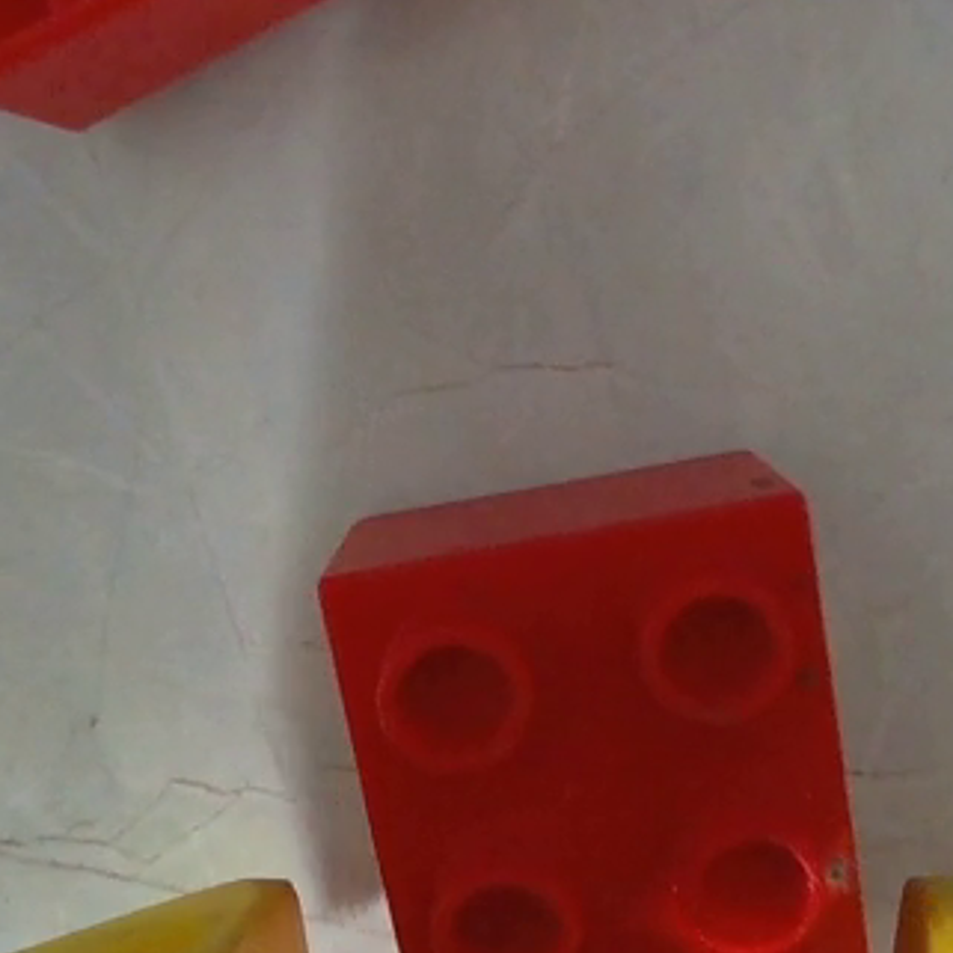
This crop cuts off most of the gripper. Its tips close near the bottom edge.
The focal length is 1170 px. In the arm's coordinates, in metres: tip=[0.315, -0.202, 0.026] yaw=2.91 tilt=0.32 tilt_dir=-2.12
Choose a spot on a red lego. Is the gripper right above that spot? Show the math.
Red lego: pixel (583, 666)
Where the gripper would land: (598, 946)
Error right in the picture ~ -0.003 m
Error up in the picture ~ 0.028 m
Picture right, in the arm's axes = (cos(yaw), sin(yaw)) = (cos(2.91), sin(2.91)) = (-0.973, 0.230)
Picture up, in the arm's axes = (-sin(yaw), cos(yaw)) = (-0.230, -0.973)
Move = error right * picture right + error up * picture up = -0.003 * (-0.973, 0.230) + 0.028 * (-0.230, -0.973) = (-0.004, -0.028) m
Target = tip + move = (0.315, -0.202) + (-0.004, -0.028) = (0.311, -0.230) m
Length of the move = sqrt((-0.004)**2 + (-0.028)**2) = 0.028 m
Lined up (within 0.02 m)? 0.028 >= 0.02, so no
